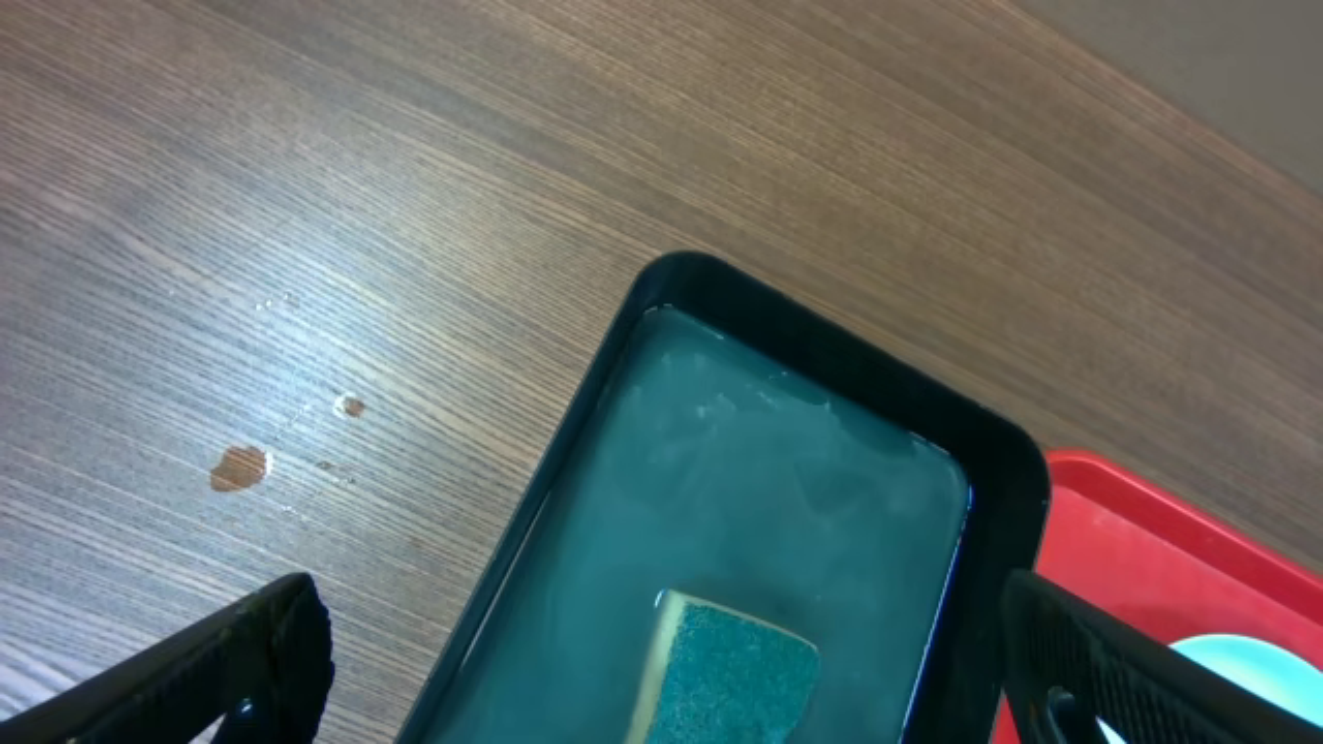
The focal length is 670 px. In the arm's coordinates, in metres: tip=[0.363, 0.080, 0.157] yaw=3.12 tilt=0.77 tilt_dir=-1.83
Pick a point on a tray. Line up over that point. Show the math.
Tray: at (1142, 554)
Going straight down, the gripper lands at: (561, 583)
Offset right in the image: about 0.271 m
Offset up in the image: about 0.013 m
Image right, in the arm's axes = (cos(yaw), sin(yaw)) = (cos(3.12), sin(3.12)) = (-1.000, 0.022)
Image up, in the arm's axes = (-sin(yaw), cos(yaw)) = (-0.022, -1.000)
Move = offset right * image right + offset up * image up = 0.271 * (-1.000, 0.022) + 0.013 * (-0.022, -1.000) = (-0.271, -0.007) m
Goal = tip + move = (0.363, 0.080) + (-0.271, -0.007) = (0.092, 0.073) m
Length of the move = sqrt((-0.271)^2 + (-0.007)^2) = 0.271 m
Lined up to begin with (within 0.02 m)? 0.271 >= 0.02, so no
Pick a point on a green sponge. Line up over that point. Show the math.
Green sponge: at (732, 668)
Going straight down, the gripper lands at: (561, 583)
Offset right in the image: about 0.058 m
Offset up in the image: about -0.028 m
Image right, in the arm's axes = (cos(yaw), sin(yaw)) = (cos(3.12), sin(3.12)) = (-1.000, 0.022)
Image up, in the arm's axes = (-sin(yaw), cos(yaw)) = (-0.022, -1.000)
Move = offset right * image right + offset up * image up = 0.058 * (-1.000, 0.022) + (-0.028) * (-0.022, -1.000) = (-0.057, 0.029) m
Goal = tip + move = (0.363, 0.080) + (-0.057, 0.029) = (0.306, 0.109) m
Length of the move = sqrt((-0.057)^2 + 0.029^2) = 0.064 m
Lined up to begin with (within 0.02 m)? 0.064 >= 0.02, so no
